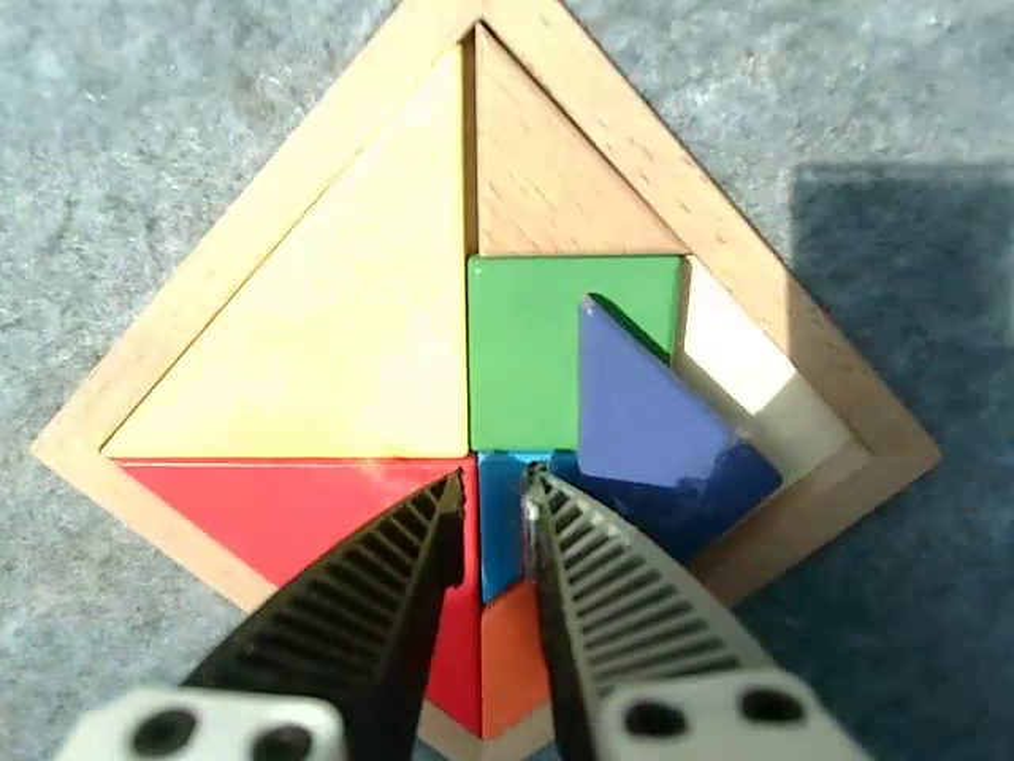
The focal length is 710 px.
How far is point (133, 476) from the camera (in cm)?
13.5
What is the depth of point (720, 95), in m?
0.117
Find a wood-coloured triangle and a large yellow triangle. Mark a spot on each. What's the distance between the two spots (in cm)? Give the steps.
Wood-coloured triangle: at (547, 176), depth ~ 11.4 cm
Large yellow triangle: at (317, 333), depth ~ 12.4 cm
Gap across the image ~ 4.6 cm
Depth gap = 12.4 - 11.4 = 1.0 cm
Distance = sqrt(gap across the image**2 + depth gap**2) = sqrt(4.6**2 + 1.0**2) = 4.7 cm
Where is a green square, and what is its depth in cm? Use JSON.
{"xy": [523, 357], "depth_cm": 12.4}
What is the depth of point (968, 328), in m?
0.130
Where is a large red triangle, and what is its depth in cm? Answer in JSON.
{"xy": [285, 508], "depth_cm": 13.7}
